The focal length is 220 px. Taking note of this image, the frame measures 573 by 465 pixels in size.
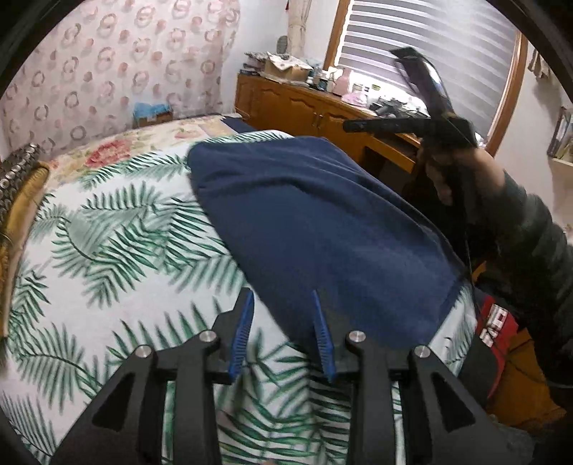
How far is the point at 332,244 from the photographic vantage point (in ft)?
0.629

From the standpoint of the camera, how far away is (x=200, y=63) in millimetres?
1399

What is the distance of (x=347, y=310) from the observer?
0.157 m

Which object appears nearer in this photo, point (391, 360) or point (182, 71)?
point (391, 360)

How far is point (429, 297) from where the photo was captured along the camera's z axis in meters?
0.170

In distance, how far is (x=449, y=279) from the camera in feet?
0.651

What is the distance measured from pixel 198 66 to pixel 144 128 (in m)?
0.928

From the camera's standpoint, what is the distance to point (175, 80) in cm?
137.8

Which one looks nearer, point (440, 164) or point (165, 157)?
point (440, 164)

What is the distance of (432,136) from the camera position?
17.5 centimetres

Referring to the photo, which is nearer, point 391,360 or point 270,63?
point 391,360

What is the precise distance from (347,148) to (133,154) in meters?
1.200

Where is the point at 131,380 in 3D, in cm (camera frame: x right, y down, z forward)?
(-5.4, 5.1, 5.1)

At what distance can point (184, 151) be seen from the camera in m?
0.319

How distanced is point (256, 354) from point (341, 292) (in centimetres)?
8.0

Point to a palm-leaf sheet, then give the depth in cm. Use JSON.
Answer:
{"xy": [119, 243], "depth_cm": 17.8}

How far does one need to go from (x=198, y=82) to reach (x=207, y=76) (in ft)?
0.348

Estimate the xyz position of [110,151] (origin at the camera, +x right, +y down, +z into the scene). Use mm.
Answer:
(-888, -439, 799)
